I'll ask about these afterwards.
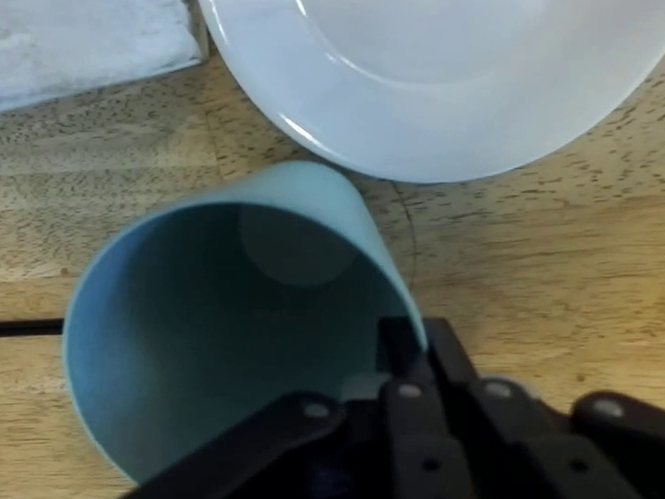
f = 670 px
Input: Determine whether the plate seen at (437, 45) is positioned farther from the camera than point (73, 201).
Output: no
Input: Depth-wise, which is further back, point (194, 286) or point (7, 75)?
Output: point (194, 286)
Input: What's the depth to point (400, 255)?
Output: 280 mm
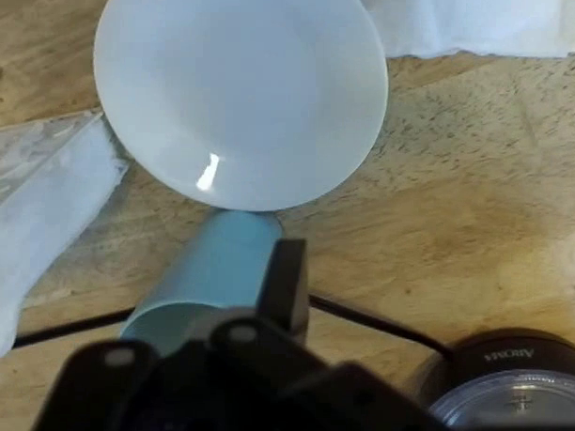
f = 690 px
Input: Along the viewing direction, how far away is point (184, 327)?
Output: 364 mm
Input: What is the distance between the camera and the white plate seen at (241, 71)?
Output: 403 mm
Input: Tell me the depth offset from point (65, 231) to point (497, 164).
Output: 62 mm
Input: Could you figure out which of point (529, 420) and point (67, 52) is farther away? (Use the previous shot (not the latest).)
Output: point (67, 52)
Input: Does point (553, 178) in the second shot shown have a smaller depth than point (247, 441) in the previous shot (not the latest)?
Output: no
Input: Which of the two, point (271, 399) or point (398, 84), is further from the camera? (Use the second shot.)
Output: point (398, 84)
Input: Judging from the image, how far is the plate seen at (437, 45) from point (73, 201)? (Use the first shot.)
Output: 168 mm
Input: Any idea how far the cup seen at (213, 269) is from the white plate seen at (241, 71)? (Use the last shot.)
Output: 118 mm
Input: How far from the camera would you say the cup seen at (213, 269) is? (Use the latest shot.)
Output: 369 mm
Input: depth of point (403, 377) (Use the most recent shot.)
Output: 522 mm
